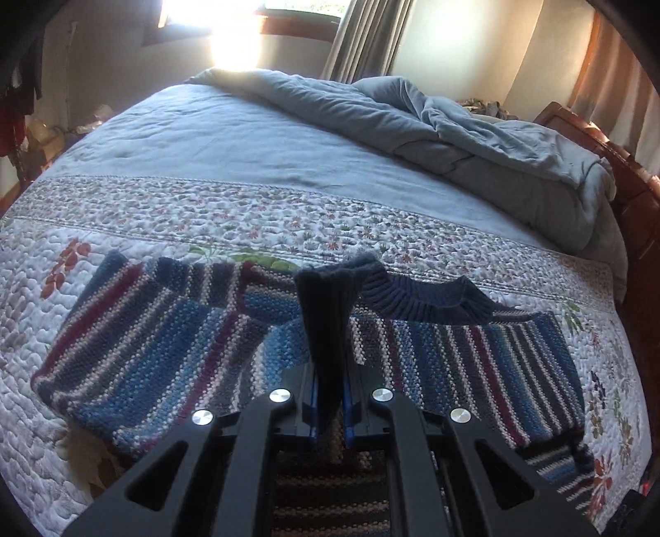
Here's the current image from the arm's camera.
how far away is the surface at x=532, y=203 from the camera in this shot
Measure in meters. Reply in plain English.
The surface at x=532, y=203 lies at roughly 0.489 meters from the camera.
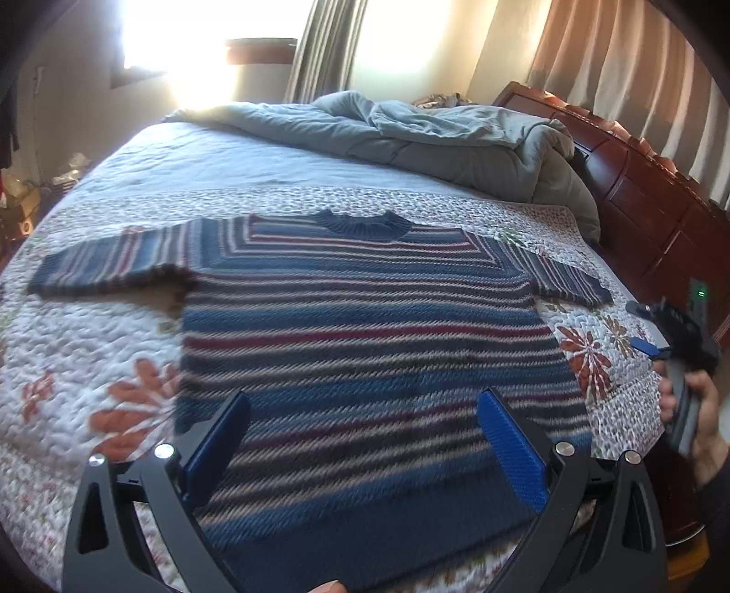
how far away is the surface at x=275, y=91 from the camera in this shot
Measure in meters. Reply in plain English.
The surface at x=275, y=91 lies at roughly 1.338 meters from the camera.
